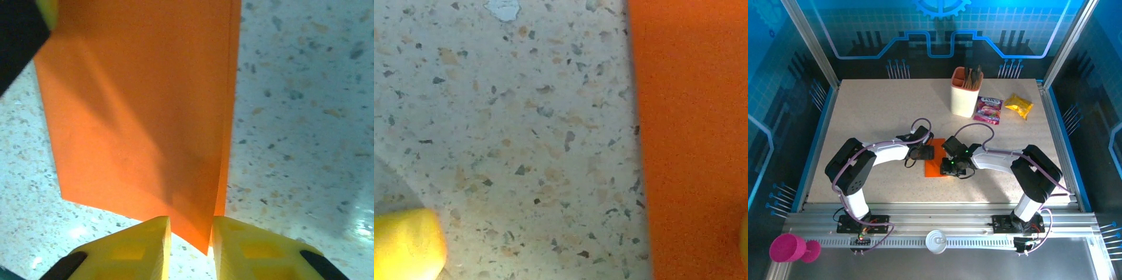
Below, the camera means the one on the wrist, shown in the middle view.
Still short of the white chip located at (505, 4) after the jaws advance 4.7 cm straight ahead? No
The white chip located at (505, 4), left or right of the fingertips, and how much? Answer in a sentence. The left/right gap between the gripper fingers and the white chip located at (505, 4) measures 20 mm left.
